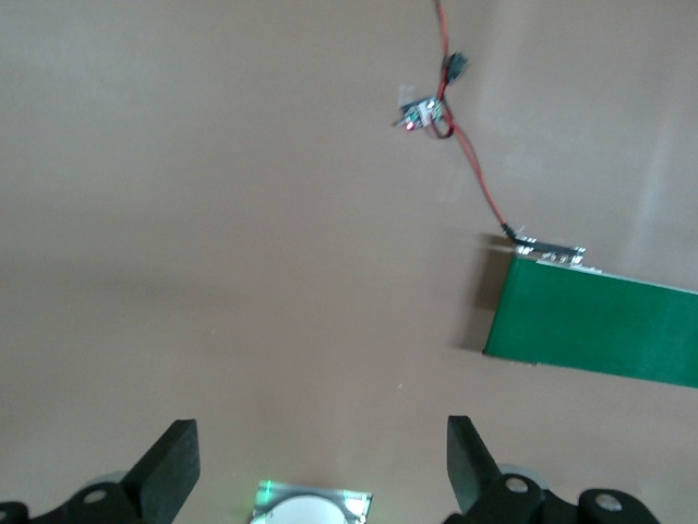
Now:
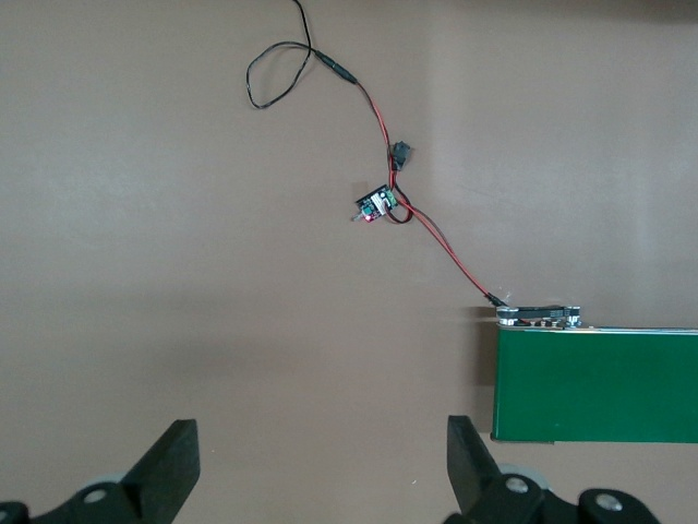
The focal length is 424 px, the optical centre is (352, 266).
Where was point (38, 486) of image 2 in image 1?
[24, 342]
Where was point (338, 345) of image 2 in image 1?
[355, 248]
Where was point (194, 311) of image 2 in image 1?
[215, 189]
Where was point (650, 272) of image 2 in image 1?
[646, 230]
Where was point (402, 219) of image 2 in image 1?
[443, 135]
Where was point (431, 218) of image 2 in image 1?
[469, 139]
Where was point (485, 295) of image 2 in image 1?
[502, 224]
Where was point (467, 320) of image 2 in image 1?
[479, 245]
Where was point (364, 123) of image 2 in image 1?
[426, 25]
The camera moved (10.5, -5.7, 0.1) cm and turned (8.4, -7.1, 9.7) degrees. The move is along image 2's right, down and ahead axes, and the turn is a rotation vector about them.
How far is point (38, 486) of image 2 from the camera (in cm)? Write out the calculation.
Match in image 1: (24, 342)
Lens distortion: small
With the camera's turn undone = (24, 342) rotated by (-8.4, 7.1, -9.7) degrees = (110, 448)
Parallax in x = 110 - 38 = 72 px
Pixels from centre = 110 - 352 = -242 px
Depth = (focal length * move right - pixels from centre * move ahead) / parallax = (424 * 10.5 - (-242) * 0.1) / 72 = (4452 - (-24.2)) / 72 = 4476.2 / 72 = 62.2 cm
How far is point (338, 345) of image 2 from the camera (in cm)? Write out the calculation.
Match in image 1: (355, 248)
Lens distortion: small
With the camera's turn undone = (355, 248) rotated by (-8.4, 7.1, -9.7) degrees = (410, 305)
Parallax in x = 410 - 338 = 72 px
Pixels from centre = 410 - 352 = 58 px
Depth = (focal length * move right - pixels from centre * move ahead) / parallax = (424 * 10.5 - 58 * 0.1) / 72 = (4452 - 5.8) / 72 = 4446.2 / 72 = 61.8 cm
